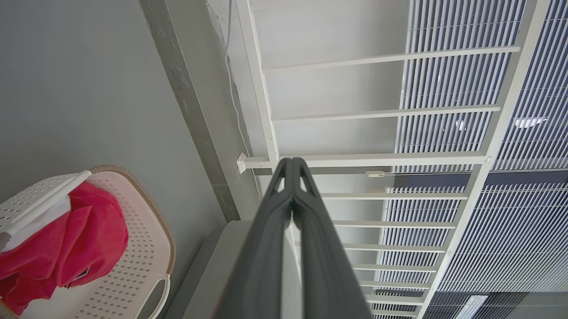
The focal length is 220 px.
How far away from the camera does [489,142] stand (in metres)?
0.749

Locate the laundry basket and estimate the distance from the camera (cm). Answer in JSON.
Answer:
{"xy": [146, 247], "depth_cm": 45.5}

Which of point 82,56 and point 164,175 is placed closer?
point 82,56

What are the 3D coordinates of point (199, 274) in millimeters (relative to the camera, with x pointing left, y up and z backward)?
(247, -361, -635)

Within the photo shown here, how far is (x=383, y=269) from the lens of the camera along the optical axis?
1.174 m

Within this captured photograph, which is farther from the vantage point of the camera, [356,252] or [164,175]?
[356,252]

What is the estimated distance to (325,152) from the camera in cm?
116.3

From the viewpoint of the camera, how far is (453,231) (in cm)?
97.8

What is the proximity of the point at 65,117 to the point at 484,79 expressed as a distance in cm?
114.6

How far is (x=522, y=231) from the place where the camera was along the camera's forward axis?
40.59 inches

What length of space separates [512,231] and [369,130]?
2.954 ft

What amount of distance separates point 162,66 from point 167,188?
363mm

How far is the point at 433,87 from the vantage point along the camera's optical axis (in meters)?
0.725

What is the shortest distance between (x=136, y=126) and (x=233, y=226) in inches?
17.45

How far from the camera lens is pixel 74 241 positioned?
31.0cm

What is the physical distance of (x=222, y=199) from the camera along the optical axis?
915mm

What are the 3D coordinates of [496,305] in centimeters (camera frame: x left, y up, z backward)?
(-143.8, -103.4, -135.6)

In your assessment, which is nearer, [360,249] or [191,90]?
[191,90]
